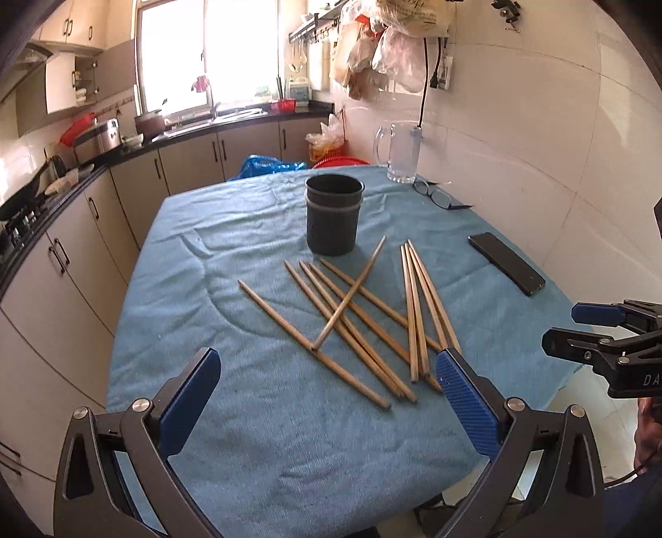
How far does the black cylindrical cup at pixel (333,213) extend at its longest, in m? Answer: 0.126
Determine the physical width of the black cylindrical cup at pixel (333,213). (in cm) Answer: 7.1
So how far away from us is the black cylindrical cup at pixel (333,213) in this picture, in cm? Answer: 32.2
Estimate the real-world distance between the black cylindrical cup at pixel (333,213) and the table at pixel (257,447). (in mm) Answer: 278
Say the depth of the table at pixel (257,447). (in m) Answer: 0.173
